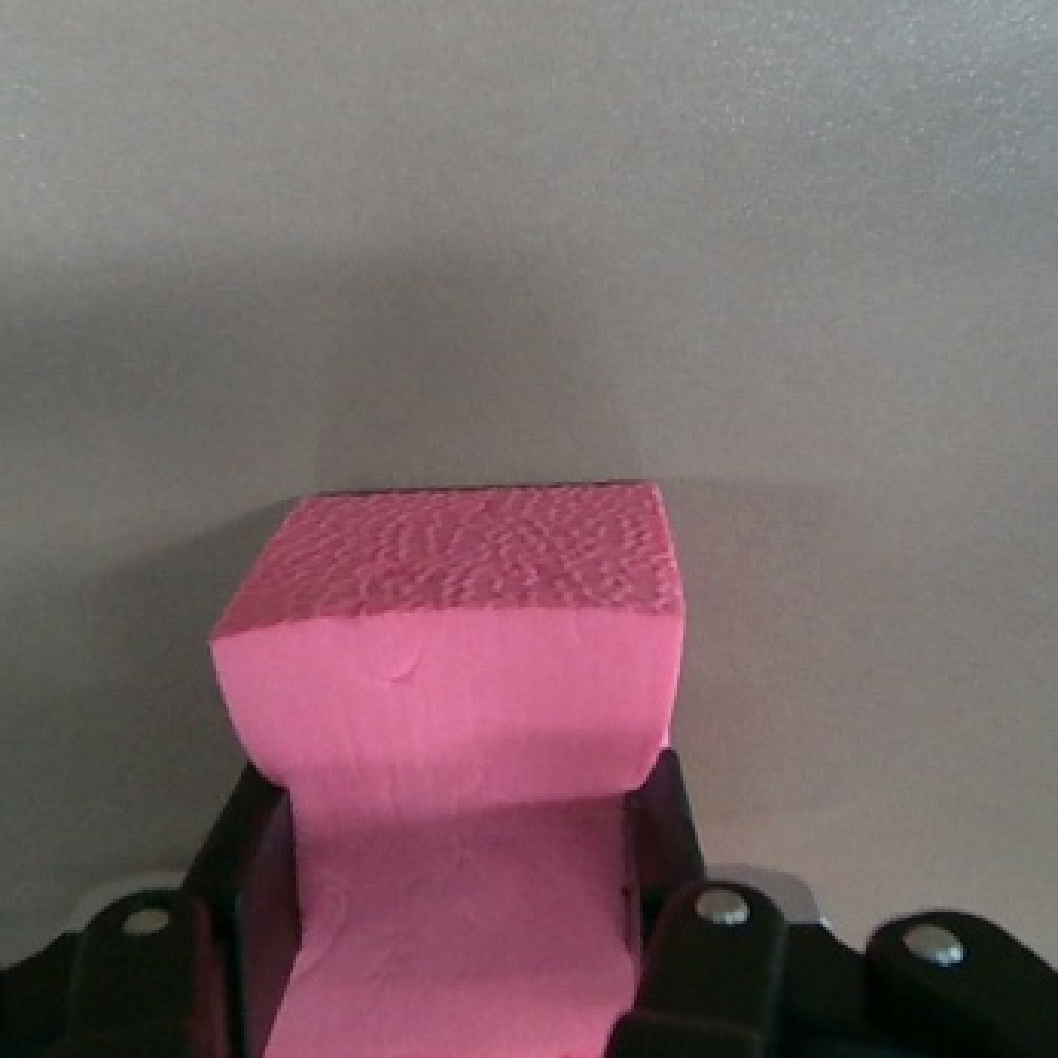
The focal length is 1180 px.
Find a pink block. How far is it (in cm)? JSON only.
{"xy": [443, 663], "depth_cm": 13.7}
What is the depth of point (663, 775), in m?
0.146
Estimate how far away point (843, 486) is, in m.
0.198
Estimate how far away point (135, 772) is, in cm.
20.7
